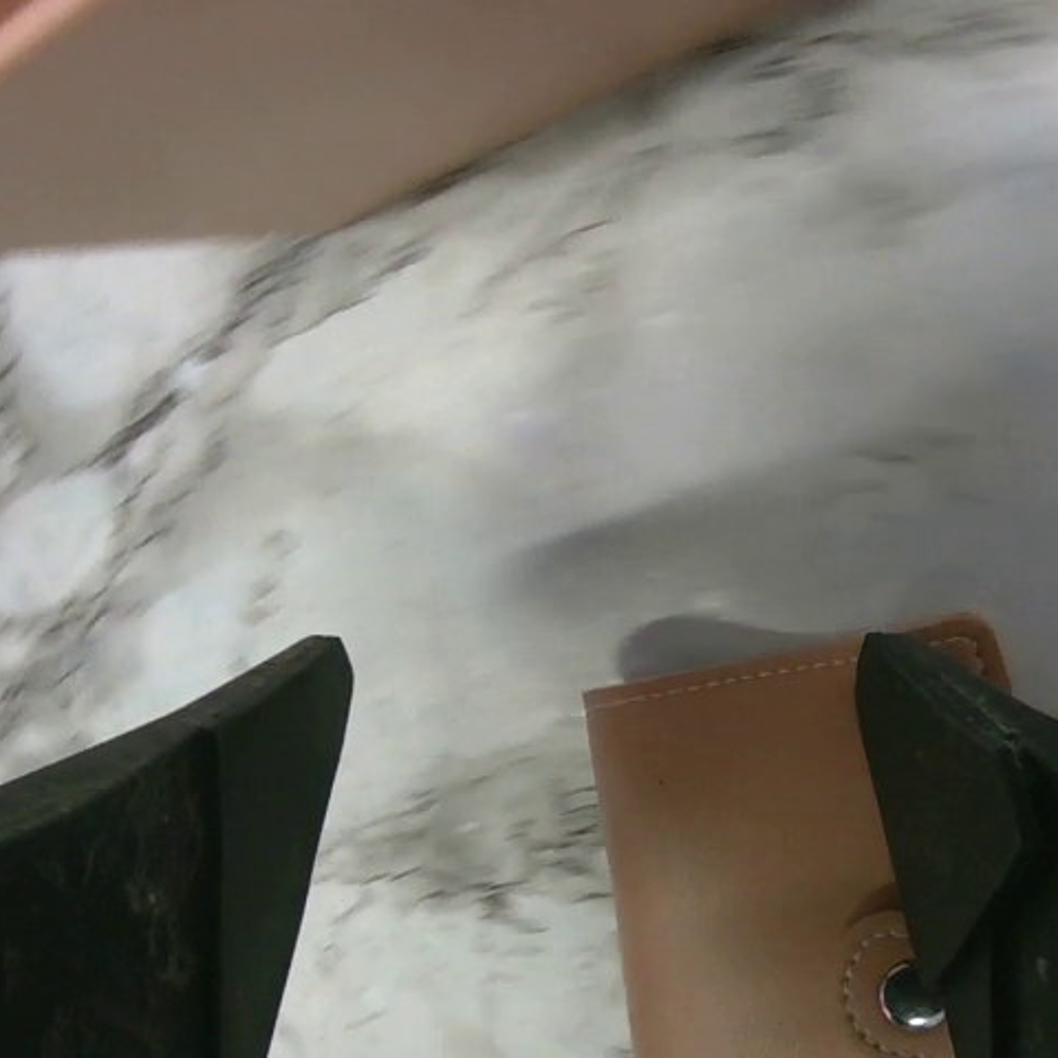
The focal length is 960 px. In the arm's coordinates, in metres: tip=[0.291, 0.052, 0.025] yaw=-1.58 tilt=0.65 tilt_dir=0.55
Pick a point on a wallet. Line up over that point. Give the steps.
Wallet: at (743, 860)
Spot straight below the gripper: (643, 613)
Offset right in the image ≈ 0.024 m
Offset up in the image ≈ -0.029 m
Image right, in the arm's axes = (cos(yaw), sin(yaw)) = (cos(-1.58), sin(-1.58)) = (-0.009, -1.000)
Image up, in the arm's axes = (-sin(yaw), cos(yaw)) = (1.000, -0.009)
Move = offset right · image right + offset up · image up = 0.024 · (-0.009, -1.000) + (-0.029) · (1.000, -0.009) = (-0.029, -0.024) m
New position = tip + move = (0.291, 0.052) + (-0.029, -0.024) = (0.262, 0.028) m
Distance to move = √((-0.029)² + (-0.024)²) = 0.038 m
Already lined up (within 0.02 m)? 0.038 ≥ 0.02, so no
